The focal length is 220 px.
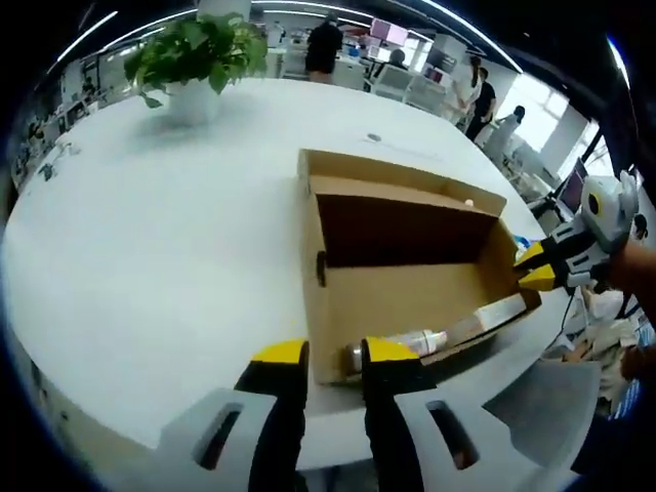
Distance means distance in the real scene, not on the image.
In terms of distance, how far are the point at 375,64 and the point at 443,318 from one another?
3.22m

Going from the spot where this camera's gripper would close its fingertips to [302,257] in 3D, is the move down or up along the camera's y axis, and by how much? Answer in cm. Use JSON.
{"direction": "up", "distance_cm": 3.6}

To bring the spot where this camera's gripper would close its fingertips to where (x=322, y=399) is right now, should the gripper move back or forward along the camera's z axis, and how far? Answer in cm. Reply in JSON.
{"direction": "forward", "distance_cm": 3.8}

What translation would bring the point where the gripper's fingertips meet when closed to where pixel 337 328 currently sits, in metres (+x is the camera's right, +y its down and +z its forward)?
(0.004, 0.034, 0.081)

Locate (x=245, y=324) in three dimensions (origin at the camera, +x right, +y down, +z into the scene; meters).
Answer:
(-0.088, 0.078, 0.187)

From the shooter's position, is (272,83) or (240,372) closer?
(240,372)

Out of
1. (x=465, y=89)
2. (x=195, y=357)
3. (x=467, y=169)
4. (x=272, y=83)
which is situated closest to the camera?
(x=195, y=357)

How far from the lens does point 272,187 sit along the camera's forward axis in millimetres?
308

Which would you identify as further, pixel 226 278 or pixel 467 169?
pixel 467 169

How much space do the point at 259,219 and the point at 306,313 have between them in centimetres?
13.7

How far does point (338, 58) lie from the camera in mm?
2217

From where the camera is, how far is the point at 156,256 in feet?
0.64

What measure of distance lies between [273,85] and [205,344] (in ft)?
2.96

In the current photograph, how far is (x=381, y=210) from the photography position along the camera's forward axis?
0.22 metres

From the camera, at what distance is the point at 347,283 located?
24.0 cm

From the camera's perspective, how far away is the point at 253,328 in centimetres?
18.7

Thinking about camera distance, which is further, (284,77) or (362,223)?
(284,77)

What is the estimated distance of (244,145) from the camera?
365mm

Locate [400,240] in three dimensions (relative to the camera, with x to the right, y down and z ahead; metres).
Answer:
(0.079, -0.005, 0.257)

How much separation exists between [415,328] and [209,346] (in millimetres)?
220

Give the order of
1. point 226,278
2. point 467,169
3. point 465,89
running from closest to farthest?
point 226,278 < point 467,169 < point 465,89

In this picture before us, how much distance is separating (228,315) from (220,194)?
179 millimetres

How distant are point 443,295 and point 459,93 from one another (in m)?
3.04

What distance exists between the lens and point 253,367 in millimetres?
71

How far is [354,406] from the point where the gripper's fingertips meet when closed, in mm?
113

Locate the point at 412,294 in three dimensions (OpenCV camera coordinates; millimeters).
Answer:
(94, 62, 250)

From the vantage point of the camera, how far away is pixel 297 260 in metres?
0.24
